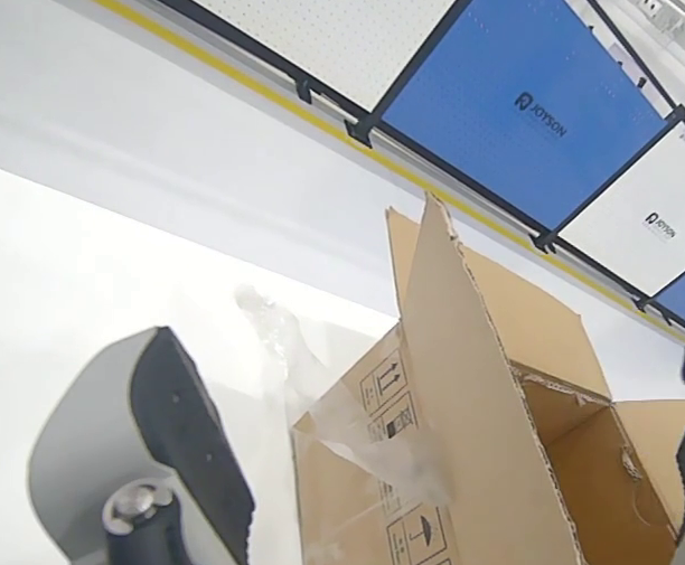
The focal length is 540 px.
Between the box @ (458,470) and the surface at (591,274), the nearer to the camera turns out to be the box @ (458,470).
